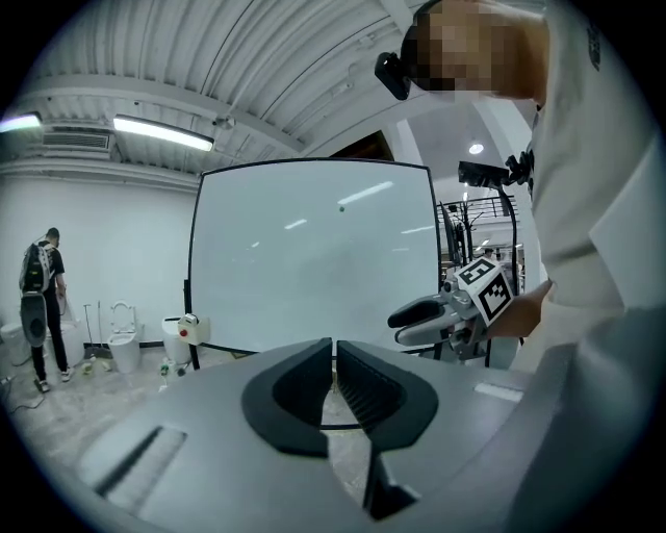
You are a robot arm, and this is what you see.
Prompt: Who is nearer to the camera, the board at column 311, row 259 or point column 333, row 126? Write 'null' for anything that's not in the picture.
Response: the board at column 311, row 259

